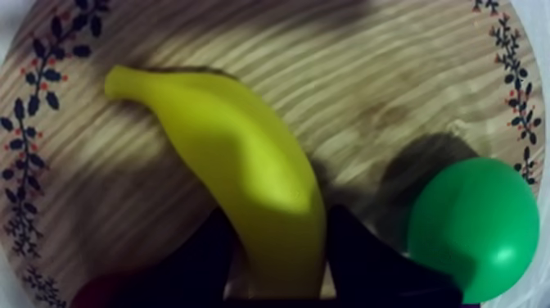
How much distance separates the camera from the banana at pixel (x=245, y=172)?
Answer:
97 millimetres
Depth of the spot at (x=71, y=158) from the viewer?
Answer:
113 millimetres
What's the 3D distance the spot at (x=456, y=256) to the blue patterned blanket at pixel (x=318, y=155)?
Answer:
no blue patterned blanket in view
